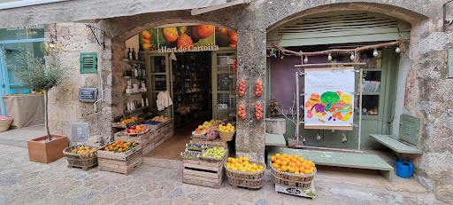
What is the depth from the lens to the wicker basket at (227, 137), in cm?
388.1
